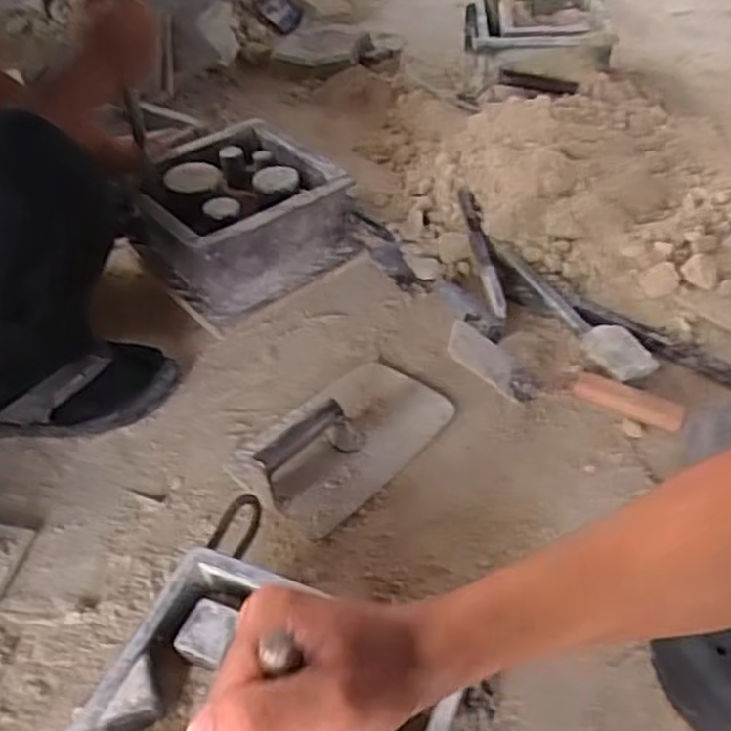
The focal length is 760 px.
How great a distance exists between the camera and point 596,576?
35.1 cm

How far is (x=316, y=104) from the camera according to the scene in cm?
134.9

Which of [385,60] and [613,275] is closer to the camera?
[613,275]

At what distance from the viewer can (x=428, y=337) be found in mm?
918

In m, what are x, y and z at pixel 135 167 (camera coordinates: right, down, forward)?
(-0.291, -0.250, 0.958)

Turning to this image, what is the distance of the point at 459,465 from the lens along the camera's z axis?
787mm

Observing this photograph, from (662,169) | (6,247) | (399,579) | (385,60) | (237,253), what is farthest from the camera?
(385,60)

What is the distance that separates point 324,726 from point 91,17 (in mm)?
764

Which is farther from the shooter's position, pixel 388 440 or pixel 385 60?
pixel 385 60

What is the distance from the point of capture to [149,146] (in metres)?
1.005

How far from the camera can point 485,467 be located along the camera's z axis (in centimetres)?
78.3

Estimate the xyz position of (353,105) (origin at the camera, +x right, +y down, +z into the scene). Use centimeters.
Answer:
(-2.2, -46.1, 134.2)

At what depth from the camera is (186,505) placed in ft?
2.506

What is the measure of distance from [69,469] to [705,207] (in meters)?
0.932

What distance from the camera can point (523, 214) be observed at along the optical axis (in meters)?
1.034

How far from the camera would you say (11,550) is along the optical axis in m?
0.730

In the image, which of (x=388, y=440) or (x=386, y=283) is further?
(x=386, y=283)

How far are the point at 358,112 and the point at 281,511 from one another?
82.9cm

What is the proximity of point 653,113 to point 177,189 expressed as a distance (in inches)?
32.16

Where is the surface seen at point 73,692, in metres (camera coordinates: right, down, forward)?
(-0.246, 0.276, 0.639)

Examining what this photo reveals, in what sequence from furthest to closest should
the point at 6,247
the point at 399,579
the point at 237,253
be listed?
the point at 237,253 > the point at 399,579 > the point at 6,247

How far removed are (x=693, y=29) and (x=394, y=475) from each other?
1.437m

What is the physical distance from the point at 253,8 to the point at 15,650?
4.521ft
